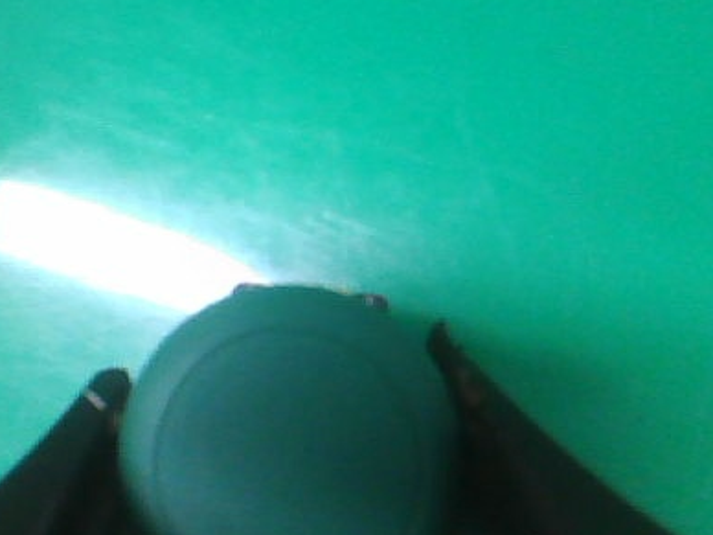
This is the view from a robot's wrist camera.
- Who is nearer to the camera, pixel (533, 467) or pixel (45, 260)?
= pixel (533, 467)
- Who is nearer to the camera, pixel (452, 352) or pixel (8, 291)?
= pixel (452, 352)
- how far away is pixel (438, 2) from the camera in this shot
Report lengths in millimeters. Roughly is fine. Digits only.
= 186
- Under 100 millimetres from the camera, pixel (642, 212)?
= Nope
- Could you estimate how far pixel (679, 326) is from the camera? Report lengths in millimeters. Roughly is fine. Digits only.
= 180
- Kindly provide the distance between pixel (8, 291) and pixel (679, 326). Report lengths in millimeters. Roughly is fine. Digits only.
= 132
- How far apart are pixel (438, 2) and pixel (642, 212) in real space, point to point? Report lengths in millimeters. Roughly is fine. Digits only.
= 58
